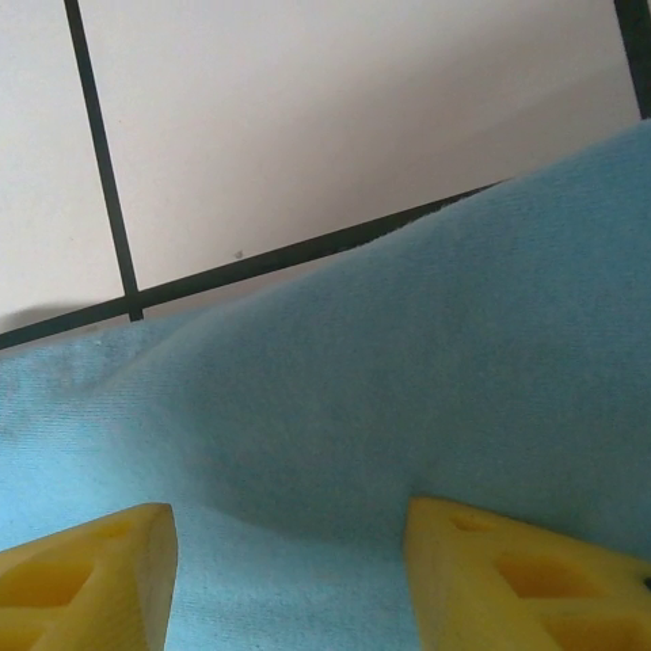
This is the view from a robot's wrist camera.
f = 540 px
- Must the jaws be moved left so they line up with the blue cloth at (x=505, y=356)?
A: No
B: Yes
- A
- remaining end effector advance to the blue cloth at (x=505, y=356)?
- 0.9 cm
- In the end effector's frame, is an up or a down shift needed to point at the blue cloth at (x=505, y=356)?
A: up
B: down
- A
